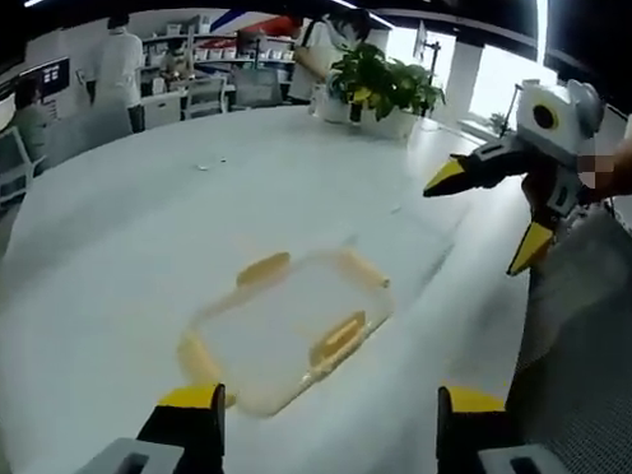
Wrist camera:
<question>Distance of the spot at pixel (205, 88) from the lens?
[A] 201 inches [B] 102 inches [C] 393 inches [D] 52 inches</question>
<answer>[B]</answer>
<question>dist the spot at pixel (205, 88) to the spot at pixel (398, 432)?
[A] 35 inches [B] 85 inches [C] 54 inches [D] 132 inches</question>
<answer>[D]</answer>
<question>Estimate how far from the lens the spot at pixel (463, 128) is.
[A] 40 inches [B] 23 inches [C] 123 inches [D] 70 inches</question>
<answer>[C]</answer>
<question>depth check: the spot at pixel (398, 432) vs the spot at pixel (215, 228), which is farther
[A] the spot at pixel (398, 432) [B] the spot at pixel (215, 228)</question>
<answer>[B]</answer>
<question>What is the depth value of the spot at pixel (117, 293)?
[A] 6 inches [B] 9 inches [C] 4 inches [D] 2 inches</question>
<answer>[B]</answer>
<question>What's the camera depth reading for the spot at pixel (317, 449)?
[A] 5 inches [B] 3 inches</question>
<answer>[A]</answer>
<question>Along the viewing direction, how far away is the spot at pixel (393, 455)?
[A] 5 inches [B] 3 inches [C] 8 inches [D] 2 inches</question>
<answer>[A]</answer>
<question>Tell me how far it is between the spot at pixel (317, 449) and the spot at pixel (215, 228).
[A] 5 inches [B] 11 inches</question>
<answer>[B]</answer>
